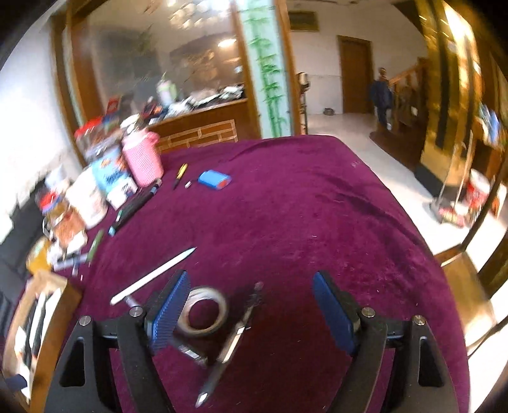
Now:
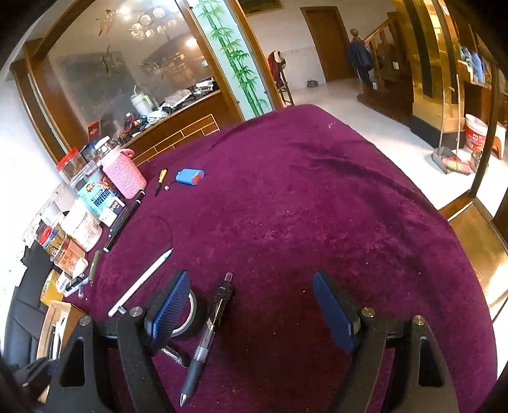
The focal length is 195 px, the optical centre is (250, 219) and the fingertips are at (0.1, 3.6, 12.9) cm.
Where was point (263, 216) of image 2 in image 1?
[291, 235]
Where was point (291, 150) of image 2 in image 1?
[318, 179]
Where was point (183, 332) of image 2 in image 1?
[211, 333]
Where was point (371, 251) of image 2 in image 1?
[381, 281]
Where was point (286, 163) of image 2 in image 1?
[313, 190]
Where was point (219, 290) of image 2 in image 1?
[250, 297]
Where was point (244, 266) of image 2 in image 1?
[273, 277]
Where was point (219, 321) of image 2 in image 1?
[248, 326]
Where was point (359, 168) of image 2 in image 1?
[378, 211]
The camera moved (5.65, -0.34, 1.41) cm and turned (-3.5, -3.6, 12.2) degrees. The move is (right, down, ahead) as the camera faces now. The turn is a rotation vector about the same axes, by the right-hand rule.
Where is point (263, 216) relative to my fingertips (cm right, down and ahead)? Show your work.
Same point in image 1: (291, 235)
Lens distortion: small
Without the rotation = (291, 235) rotated by (3.5, 3.6, -12.2) degrees = (305, 213)
Disparity in x = 305 - 263 = 42 px
Pixels from centre = 305 - 250 = 55 px
Depth = (focal length · move right - pixels from centre · move ahead) / disparity = (195 · 5.65 - 55 · 1.41) / 42 = (1101.75 - 77.55) / 42 = 1024.2 / 42 = 24.4 cm
Right of the camera = (x - centre x) · depth / focal length = (263 - 250) · 24.4 / 195 = 1.6 cm
Down from the camera = (y - centre y) · depth / focal length = (216 - 219) · 24.4 / 195 = -0.4 cm
Offset = (right, down, depth) - fingertips = (1.6, -0.4, 24.4) - (0.1, 3.6, 12.9) = (1.5, -4.0, 11.5) cm
Between the fingers? no
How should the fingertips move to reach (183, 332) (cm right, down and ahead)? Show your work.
Same point in image 1: (211, 333)
Lens distortion: too large to triangulate
Depth ≈ 14.9 cm
Right of the camera ≈ -6.1 cm
Down from the camera ≈ 10.3 cm
Offset = (right, down, depth) - fingertips = (-6.1, 10.3, 14.9) - (0.1, 3.6, 12.9) = (-6.2, 6.7, 2.0) cm
Between the fingers? no
